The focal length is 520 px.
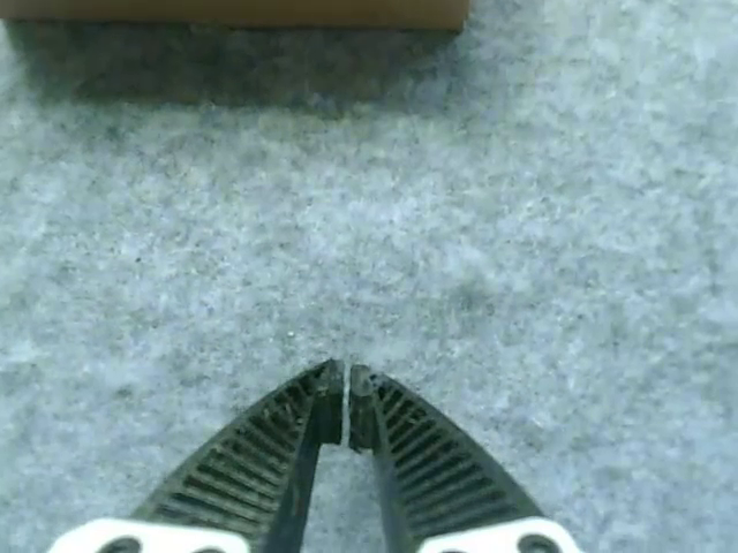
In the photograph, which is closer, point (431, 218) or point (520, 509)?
point (520, 509)

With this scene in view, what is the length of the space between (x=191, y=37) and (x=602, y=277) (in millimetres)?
139

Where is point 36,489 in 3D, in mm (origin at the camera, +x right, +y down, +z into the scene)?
(-98, 60, 146)

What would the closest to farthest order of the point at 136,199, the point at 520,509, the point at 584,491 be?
the point at 520,509
the point at 584,491
the point at 136,199

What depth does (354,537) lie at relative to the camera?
13.5cm

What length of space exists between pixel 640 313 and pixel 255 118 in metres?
0.119

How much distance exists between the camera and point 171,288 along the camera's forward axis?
150 mm

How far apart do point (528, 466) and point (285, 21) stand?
0.461 feet

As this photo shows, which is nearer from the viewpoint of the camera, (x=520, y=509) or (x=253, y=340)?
(x=520, y=509)

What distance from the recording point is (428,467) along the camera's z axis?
0.303ft

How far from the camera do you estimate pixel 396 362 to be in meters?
0.139

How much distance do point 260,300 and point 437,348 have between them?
2.01 inches

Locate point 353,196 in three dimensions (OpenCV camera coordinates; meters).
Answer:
(-0.008, -0.023, 0.146)

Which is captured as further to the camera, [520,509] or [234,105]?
[234,105]

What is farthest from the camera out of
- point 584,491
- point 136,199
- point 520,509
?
point 136,199

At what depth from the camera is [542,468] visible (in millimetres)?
131

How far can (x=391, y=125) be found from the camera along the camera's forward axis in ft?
0.485

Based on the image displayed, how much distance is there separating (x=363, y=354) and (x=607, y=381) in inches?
2.47

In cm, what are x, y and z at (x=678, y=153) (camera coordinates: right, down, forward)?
(7.8, -3.2, 13.7)

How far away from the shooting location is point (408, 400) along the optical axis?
11.1 centimetres

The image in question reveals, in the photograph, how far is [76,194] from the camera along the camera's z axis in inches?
6.18

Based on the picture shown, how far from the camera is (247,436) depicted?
9.8 cm

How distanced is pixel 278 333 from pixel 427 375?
42 mm
